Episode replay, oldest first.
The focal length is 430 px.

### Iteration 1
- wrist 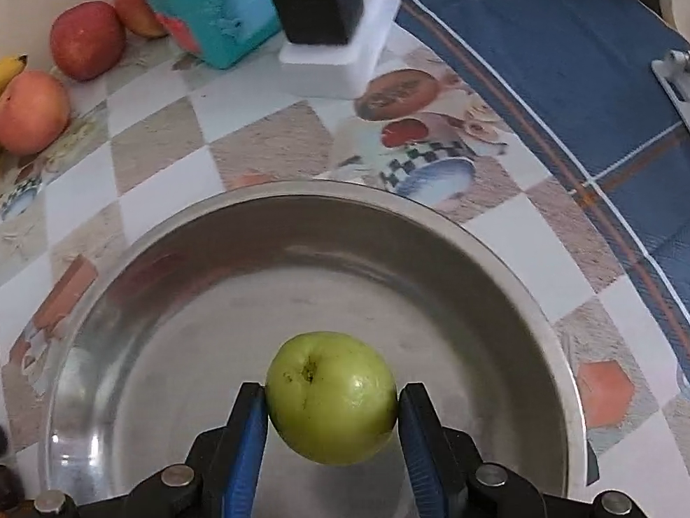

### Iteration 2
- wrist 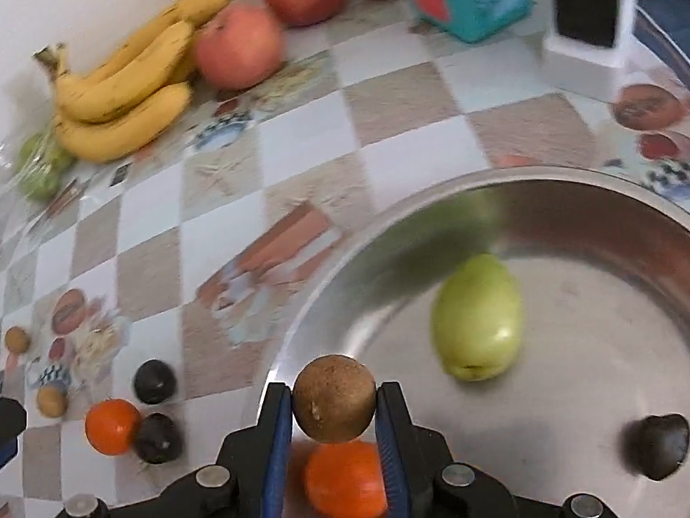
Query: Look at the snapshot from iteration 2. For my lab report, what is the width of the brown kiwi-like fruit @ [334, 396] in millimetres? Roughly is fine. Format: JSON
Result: {"result_mm": 22}
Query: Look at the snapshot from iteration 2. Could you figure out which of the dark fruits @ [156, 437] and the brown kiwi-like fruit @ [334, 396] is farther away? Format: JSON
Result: {"result": "dark fruits"}
